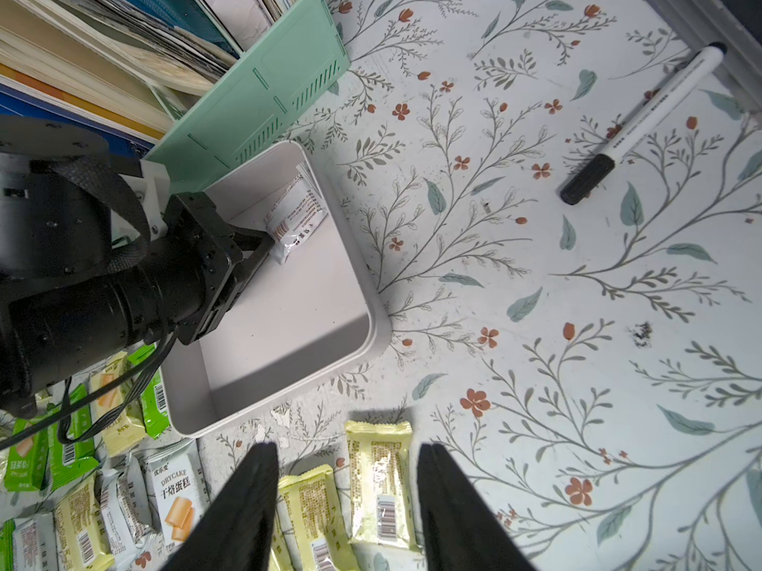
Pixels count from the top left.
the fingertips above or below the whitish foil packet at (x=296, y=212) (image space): Below
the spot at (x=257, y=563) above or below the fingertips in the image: Below
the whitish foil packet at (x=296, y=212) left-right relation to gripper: Left
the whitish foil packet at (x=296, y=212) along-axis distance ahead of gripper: 0.254 m
